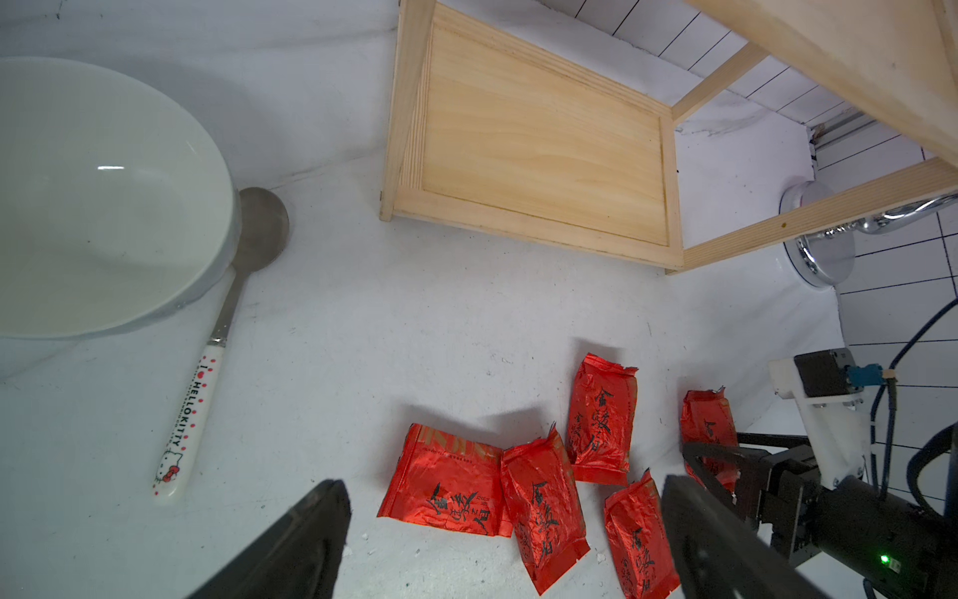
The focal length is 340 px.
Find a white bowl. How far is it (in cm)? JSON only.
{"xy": [121, 206], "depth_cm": 19.5}
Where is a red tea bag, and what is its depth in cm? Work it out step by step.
Pixel: (540, 491)
Endpoints: (511, 520), (579, 500)
Size in the image = √((579 - 511)² + (520 - 500)²) = 71 px
Physical size ≈ 5.2 cm
Depth = focal length · physical size / size in the image = 340 · 5.2 / 71 = 24.9 cm
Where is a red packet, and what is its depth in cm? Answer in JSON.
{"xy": [444, 491], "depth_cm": 22.3}
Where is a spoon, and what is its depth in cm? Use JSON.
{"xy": [264, 233], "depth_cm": 21.4}
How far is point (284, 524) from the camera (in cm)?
6.9
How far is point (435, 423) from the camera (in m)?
0.250
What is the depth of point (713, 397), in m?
0.336
